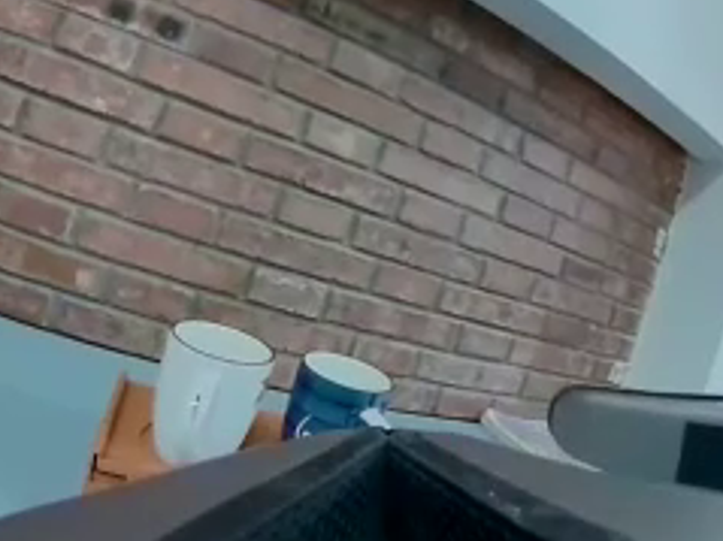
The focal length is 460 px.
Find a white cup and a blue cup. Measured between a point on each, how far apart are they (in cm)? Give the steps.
White cup: at (207, 385), depth ~ 26.9 cm
Blue cup: at (331, 391), depth ~ 30.9 cm
Difference across the image ~ 7.7 cm
Depth difference = 30.9 - 26.9 = 4.0 cm
Distance = sqrt(difference across the image**2 + depth difference**2) = sqrt(7.7**2 + 4.0**2) = 8.7 cm
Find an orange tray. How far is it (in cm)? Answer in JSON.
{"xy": [125, 427], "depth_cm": 29.1}
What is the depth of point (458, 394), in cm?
75.2
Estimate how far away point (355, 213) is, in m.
0.667
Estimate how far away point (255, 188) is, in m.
0.613
